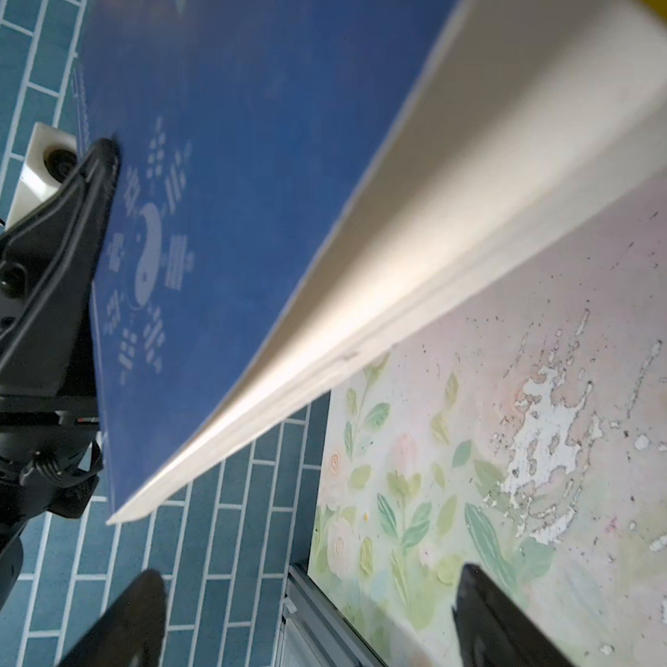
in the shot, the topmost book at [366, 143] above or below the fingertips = Above
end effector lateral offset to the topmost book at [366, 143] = Right: 0.7 cm
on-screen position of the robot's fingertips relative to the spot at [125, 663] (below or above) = Above
